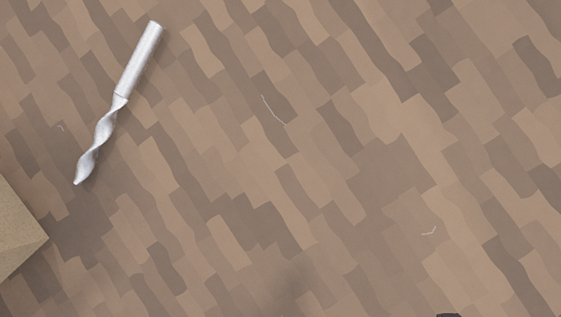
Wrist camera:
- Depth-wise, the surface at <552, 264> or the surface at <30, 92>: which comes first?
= surface at <552, 264>
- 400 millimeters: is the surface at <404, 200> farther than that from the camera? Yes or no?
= no
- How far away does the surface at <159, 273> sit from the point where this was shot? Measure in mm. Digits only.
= 231
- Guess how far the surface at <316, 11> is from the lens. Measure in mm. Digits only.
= 216
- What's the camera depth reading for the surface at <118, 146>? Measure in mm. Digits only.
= 235
